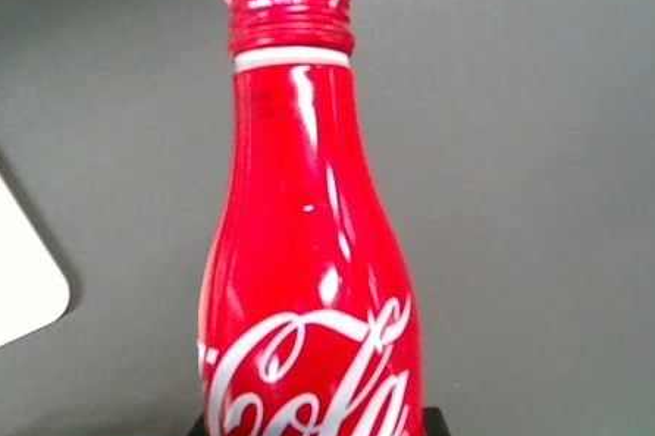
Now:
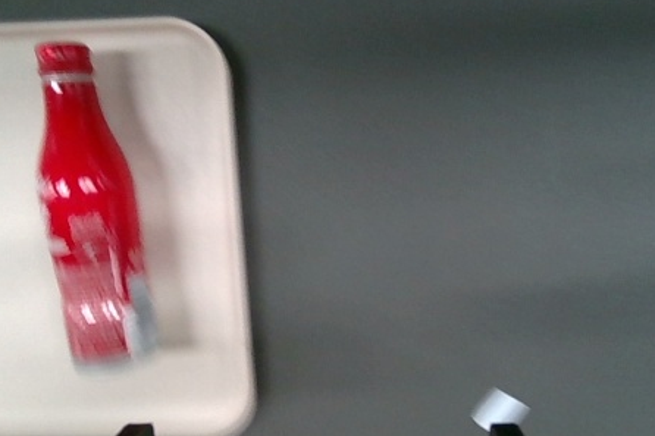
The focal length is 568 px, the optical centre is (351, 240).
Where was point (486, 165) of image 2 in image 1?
[150, 62]
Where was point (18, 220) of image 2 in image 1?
out of view
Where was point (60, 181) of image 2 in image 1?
out of view
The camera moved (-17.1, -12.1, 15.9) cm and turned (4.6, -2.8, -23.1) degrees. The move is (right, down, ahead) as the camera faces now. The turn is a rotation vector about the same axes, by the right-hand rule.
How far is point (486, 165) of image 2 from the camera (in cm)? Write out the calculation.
In image 1: (150, 62)
Lens distortion: small
Without the rotation = (150, 62) rotated by (-4.6, 2.8, 23.1) degrees = (258, 56)
Shift in x = 258 - 486 = -228 px
Pixels from centre = 258 - 351 = -93 px
Depth = (focal length × move right - pixels from centre × move ahead) / shift = (568 × (-17.1) - (-93) × 15.9) / (-228) = (-9712.8 - (-1478.7)) / (-228) = -8234.1 / (-228) = 36.1 cm
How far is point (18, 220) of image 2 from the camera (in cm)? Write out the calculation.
In image 1: out of view, so can't triangulate
Depth by eye ≈ 36.8 cm
